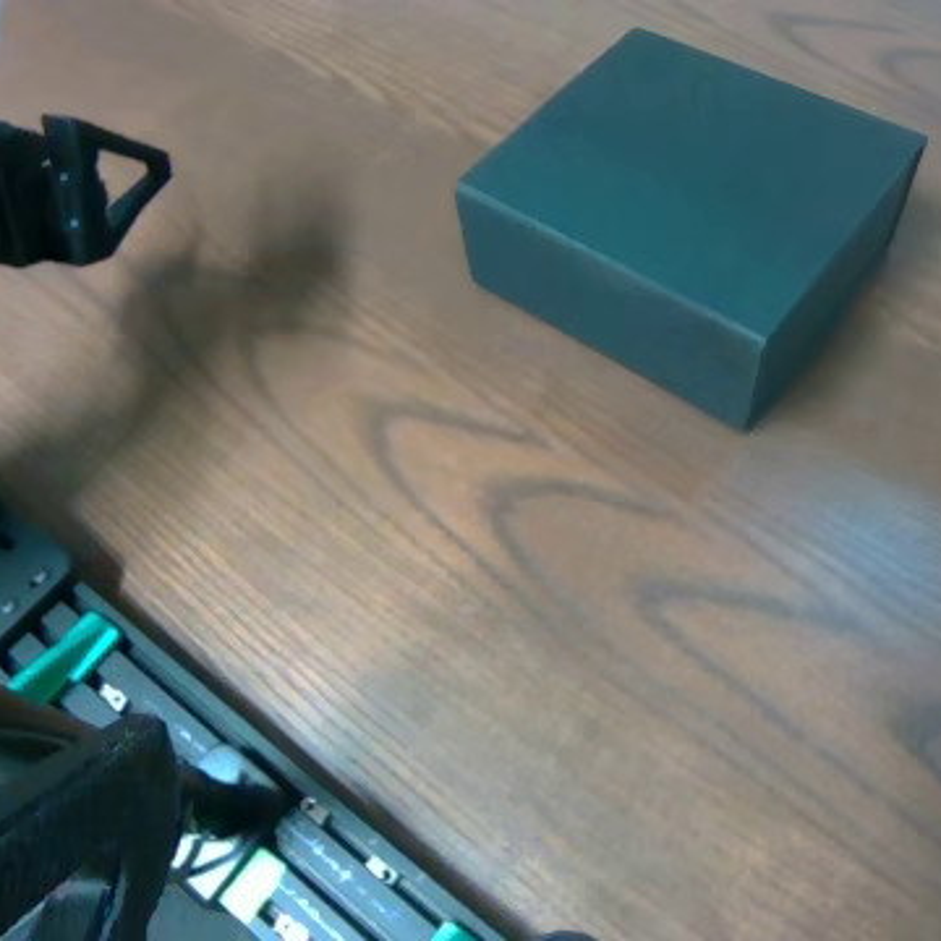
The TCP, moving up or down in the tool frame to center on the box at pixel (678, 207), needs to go one centimetre up.
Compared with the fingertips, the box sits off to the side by five centimetres to the right.
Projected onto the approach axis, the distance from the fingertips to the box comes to forty centimetres.
